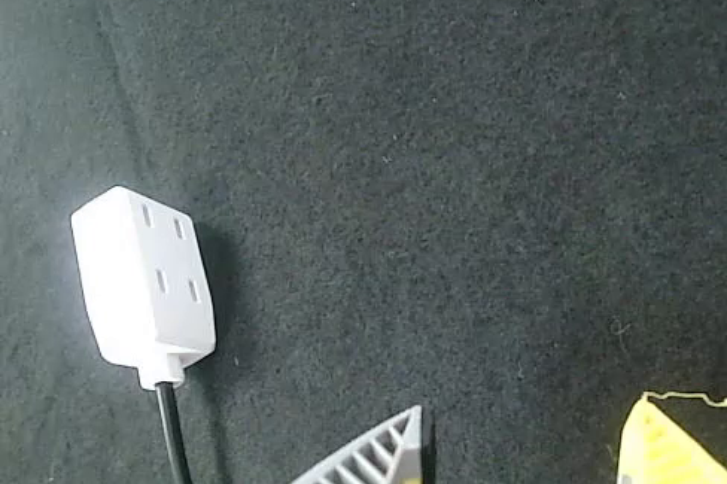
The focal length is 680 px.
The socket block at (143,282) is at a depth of 18.8 cm.
